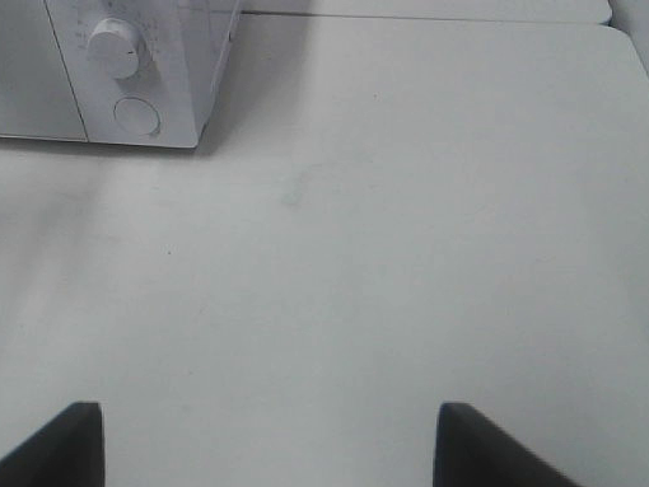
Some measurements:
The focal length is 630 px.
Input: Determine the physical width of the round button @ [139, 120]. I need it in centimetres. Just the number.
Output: 3.6
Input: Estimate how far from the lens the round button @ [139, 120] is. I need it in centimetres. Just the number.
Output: 50.3
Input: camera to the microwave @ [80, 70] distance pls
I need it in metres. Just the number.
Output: 0.474
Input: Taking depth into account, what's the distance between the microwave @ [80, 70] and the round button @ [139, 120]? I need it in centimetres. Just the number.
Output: 5.5
